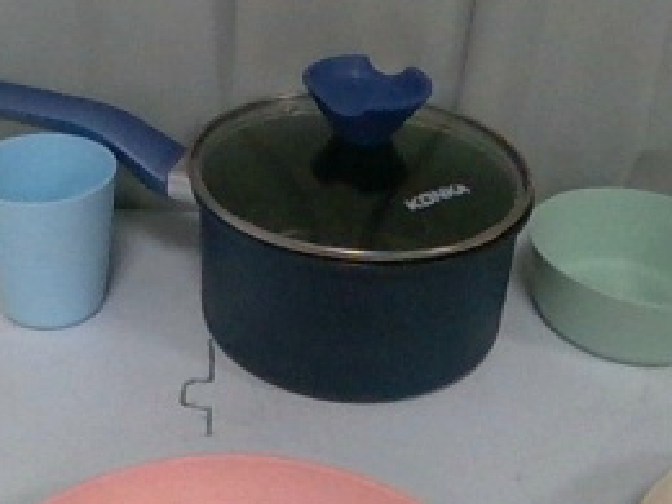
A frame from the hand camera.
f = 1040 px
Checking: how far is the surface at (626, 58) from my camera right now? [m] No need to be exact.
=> 0.58
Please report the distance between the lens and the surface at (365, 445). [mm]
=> 488
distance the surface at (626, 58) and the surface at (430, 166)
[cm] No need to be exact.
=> 15
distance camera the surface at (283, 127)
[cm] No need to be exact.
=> 55
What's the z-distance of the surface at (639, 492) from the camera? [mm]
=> 477
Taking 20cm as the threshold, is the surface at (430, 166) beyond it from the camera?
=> Yes.
